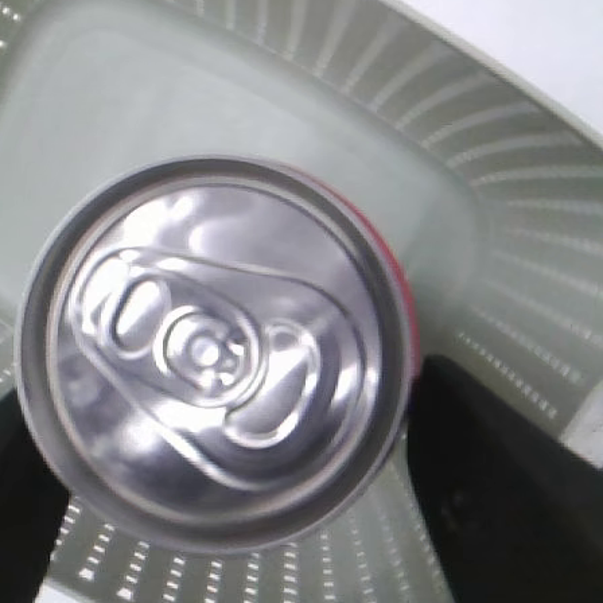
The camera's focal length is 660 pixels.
what move, relative to the hand itself, reaches the cola at (214, 357)
(Unit: centimeters) Answer in a sentence.

For the jaws to reach the cola at (214, 357), they need to travel 0.5 cm left, 2.3 cm up and 1.7 cm back.

I need to center on the basket at (517, 249). Shift left or right? Answer in a sentence.

From the hand's current position, the basket at (517, 249) is to the right.

If we only count the gripper's forward direction, how far is the basket at (517, 249) from the fingertips? (Unit: centimeters) Answer in a sentence.

The approach-axis offset between the TCP and the basket at (517, 249) is 8.4 cm.

